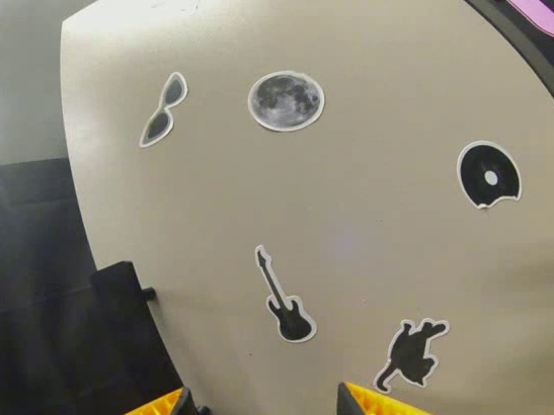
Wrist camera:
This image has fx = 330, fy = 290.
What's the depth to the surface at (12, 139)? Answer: 34 inches, roughly.
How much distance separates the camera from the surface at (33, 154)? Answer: That's 32 inches.
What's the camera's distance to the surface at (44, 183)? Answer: About 30 inches.
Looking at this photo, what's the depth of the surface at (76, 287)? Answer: The surface at (76, 287) sits about 27 inches away.
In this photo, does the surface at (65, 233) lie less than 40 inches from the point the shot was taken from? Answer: Yes
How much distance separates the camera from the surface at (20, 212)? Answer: Maybe 30 inches.
